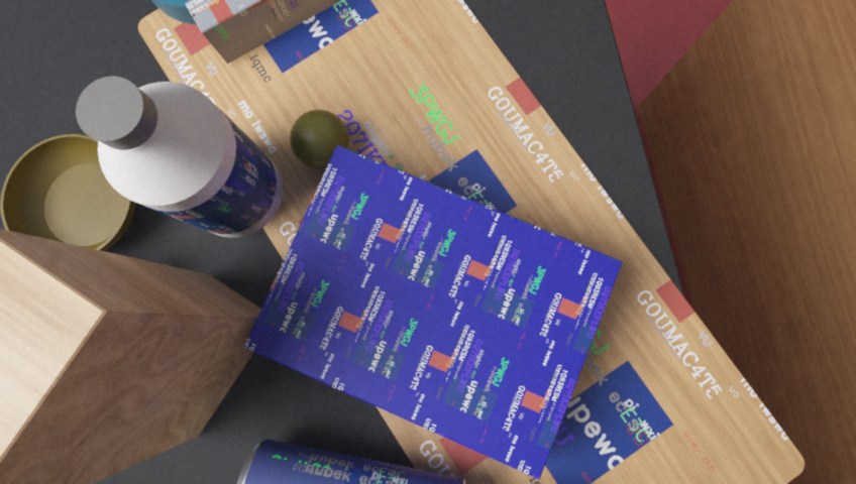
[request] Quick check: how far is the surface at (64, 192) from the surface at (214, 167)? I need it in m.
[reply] 0.18
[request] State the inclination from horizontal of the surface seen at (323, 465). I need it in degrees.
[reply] 59
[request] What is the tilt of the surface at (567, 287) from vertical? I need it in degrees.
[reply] 90
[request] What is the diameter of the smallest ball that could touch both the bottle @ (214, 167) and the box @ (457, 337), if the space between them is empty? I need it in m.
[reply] 0.04
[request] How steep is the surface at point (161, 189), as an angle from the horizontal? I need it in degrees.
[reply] 56
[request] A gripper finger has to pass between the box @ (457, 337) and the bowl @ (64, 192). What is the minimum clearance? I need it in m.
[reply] 0.12
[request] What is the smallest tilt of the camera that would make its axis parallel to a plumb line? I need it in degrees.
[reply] 9
